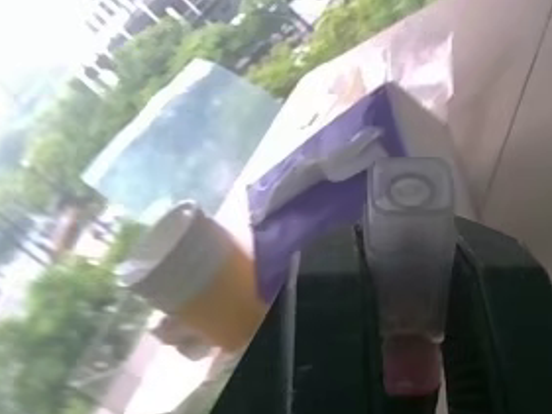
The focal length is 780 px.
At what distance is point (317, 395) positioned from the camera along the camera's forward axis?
6.5 cm

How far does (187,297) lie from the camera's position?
0.506 meters

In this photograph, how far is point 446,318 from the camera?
0.295ft

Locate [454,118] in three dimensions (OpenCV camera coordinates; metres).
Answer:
(0.119, -0.058, 0.513)

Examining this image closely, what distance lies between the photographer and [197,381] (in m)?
0.525

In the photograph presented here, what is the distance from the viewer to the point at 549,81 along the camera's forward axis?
0.456 metres

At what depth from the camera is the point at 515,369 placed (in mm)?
66

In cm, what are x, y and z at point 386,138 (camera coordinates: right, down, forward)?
(5.8, -3.5, 40.3)

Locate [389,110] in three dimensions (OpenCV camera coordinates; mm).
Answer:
(61, -50, 411)

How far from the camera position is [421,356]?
0.093 meters

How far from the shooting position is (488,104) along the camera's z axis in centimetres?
49.2

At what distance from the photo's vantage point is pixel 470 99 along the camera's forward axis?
0.514 m
